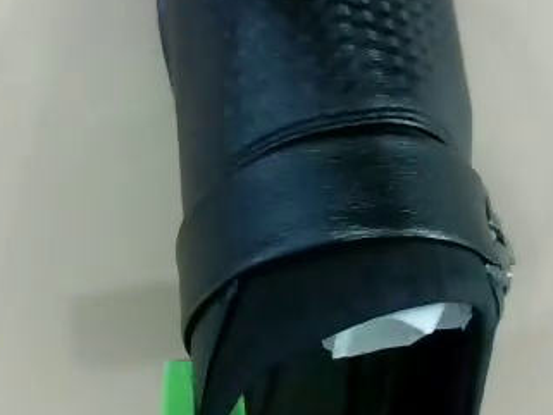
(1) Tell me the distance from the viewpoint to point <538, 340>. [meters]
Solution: Close to 0.231 m.
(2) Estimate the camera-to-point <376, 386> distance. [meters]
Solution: It's roughly 0.154 m from the lens.
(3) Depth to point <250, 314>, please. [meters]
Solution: About 0.108 m from the camera.
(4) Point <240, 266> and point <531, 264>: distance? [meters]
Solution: Best guess: 0.152 m.
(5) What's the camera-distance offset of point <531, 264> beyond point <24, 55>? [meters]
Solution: Around 0.036 m, I think.
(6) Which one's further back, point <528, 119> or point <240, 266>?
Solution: Point <528, 119> is the more distant one.
